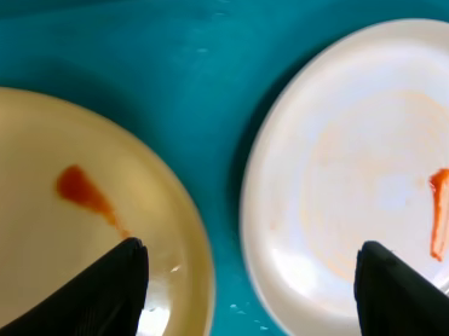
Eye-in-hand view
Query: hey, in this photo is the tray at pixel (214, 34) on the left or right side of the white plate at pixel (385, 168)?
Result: Left.
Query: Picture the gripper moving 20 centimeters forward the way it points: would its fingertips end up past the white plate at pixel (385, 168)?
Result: Yep.
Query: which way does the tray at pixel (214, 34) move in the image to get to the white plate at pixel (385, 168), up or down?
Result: Down.
